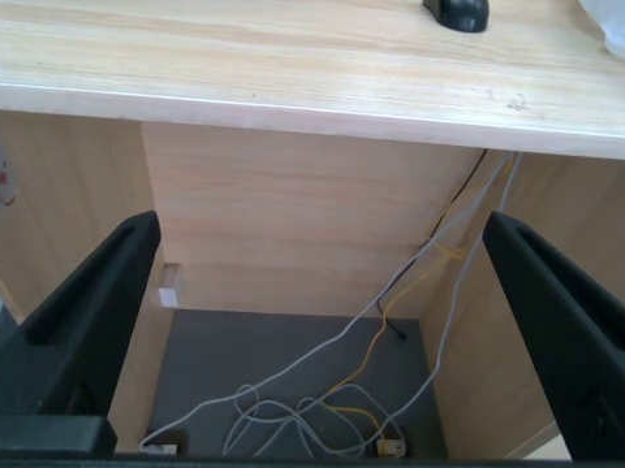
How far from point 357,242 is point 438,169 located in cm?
25.4

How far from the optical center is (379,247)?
103.4cm

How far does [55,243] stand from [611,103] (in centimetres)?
56.8

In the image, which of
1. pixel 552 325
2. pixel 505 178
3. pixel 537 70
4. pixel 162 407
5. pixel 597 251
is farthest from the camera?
pixel 162 407

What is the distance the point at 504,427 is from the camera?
828mm

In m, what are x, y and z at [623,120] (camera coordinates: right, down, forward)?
(0.236, -0.087, 0.337)

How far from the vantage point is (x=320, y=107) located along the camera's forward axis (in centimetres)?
29.3

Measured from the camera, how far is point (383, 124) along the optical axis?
0.990 ft

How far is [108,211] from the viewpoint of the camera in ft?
2.073

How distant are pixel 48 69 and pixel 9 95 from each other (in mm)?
32

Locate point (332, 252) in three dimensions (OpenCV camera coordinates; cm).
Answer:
(4.4, 4.7, 103.8)

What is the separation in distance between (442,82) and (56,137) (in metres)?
0.415

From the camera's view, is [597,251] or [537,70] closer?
[537,70]

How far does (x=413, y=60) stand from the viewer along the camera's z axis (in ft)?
1.164

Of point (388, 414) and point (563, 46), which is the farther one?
point (388, 414)

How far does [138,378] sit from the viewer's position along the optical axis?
2.921ft

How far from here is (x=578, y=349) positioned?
9.4 centimetres

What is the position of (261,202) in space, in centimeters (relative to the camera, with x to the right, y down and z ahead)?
(-11.4, -6.7, 91.1)

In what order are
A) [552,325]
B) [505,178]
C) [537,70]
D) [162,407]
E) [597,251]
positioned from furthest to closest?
[162,407] → [505,178] → [597,251] → [537,70] → [552,325]

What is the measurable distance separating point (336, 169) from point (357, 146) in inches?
2.57

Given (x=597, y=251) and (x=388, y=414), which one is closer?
(x=597, y=251)

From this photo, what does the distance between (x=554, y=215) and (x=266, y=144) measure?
516mm

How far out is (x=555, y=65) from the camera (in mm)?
379
